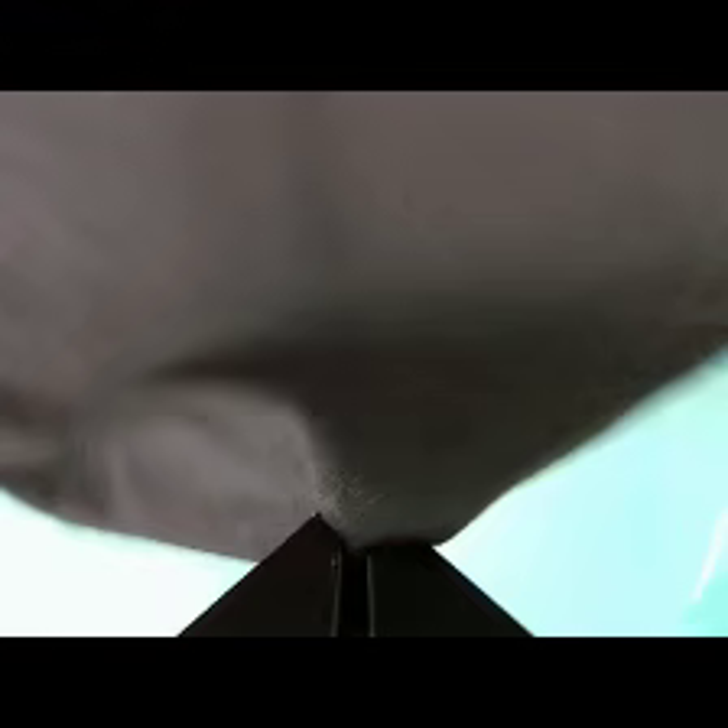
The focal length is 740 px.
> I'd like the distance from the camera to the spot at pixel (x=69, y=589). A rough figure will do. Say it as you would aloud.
forty centimetres
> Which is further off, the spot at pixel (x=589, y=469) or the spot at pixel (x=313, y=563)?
the spot at pixel (x=589, y=469)
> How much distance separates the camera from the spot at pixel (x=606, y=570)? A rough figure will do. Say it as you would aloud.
twenty-four centimetres
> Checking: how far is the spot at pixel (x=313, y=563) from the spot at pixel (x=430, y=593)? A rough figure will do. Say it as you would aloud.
two centimetres
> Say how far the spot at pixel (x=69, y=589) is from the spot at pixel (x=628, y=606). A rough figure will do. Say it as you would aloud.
twenty-eight centimetres
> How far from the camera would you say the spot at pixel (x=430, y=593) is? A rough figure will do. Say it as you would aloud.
twelve centimetres
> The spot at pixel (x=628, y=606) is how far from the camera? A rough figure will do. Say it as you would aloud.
twenty-four centimetres
